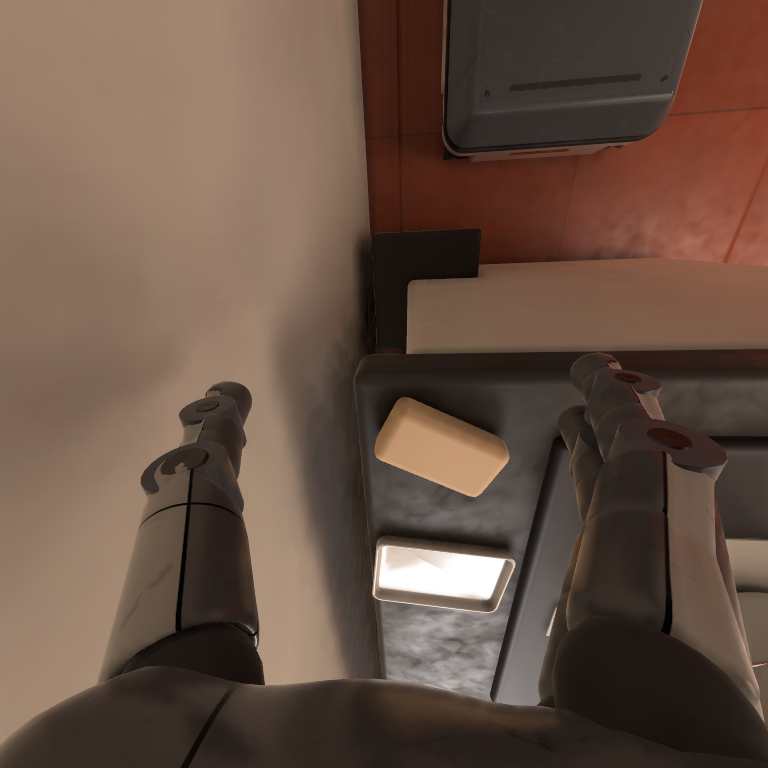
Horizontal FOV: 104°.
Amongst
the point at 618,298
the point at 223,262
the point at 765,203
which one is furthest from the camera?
the point at 765,203

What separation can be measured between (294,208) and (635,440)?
0.36 metres

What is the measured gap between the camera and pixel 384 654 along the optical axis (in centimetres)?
39.0

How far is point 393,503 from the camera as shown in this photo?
269mm

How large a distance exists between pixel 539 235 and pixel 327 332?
2.759ft

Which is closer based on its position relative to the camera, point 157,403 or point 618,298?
point 157,403

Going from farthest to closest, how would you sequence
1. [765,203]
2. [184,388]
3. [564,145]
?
[765,203]
[564,145]
[184,388]

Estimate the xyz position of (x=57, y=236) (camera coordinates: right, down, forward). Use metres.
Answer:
(-0.114, -0.052, 0.105)

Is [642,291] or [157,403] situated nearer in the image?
[157,403]

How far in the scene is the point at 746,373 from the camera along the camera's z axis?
198mm

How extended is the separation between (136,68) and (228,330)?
0.13m

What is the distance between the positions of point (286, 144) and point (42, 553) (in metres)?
0.36

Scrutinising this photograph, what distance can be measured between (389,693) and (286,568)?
1.051ft

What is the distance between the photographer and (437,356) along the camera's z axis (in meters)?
0.24

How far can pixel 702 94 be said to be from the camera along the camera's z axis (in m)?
0.77

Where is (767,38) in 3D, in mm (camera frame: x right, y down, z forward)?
(922, -830, 719)

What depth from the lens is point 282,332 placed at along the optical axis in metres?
0.29

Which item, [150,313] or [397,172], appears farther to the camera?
[397,172]

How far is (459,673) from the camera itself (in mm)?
396

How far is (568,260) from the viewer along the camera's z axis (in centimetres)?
95.8

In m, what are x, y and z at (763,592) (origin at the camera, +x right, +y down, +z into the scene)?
(0.333, 0.183, 0.263)

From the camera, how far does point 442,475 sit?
0.22m

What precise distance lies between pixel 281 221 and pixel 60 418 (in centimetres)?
25.1
